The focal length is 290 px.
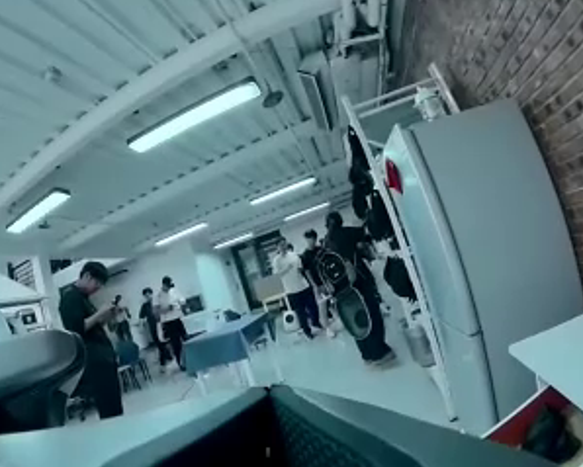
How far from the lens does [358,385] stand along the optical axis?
7.716 feet

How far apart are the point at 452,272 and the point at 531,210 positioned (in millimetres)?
415

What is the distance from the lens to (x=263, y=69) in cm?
254.1

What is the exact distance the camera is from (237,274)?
4629mm

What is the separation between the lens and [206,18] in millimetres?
1795

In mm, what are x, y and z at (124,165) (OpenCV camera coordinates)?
(-1995, -839, 3203)

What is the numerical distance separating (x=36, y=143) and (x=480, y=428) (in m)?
3.859

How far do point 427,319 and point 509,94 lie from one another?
121.4 centimetres

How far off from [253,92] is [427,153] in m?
1.588

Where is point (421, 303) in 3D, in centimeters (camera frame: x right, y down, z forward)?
(72.9, 38.8, 156.1)

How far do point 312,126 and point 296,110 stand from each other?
383 mm

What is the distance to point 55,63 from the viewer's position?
1.578 meters

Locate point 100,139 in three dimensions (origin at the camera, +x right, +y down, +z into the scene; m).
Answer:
(-1.917, -0.971, 2.598)

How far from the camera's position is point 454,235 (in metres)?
1.041

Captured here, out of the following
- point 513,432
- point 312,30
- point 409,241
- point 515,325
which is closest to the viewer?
point 513,432

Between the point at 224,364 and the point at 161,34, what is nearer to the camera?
the point at 161,34

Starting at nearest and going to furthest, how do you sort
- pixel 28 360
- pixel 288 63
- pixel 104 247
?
pixel 28 360 → pixel 288 63 → pixel 104 247

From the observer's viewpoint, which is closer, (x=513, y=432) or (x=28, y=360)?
(x=28, y=360)

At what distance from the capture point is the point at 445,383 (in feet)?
4.933

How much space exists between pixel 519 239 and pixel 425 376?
1559 mm

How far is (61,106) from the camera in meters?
1.965

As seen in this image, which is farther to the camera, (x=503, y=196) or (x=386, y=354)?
(x=386, y=354)

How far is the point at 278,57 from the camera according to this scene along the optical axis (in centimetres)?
247.1
